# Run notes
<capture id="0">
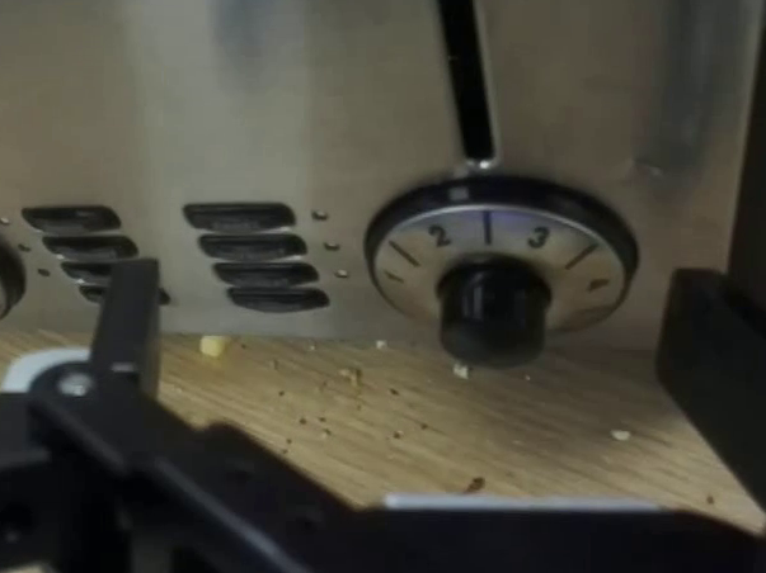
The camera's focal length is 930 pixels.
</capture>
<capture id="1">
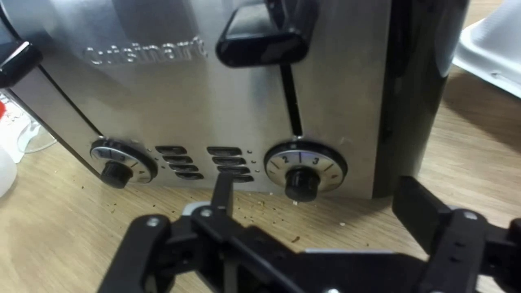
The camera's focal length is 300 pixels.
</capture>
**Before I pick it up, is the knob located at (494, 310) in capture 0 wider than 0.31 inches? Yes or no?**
Yes

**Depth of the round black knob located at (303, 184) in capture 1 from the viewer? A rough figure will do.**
About 7 inches

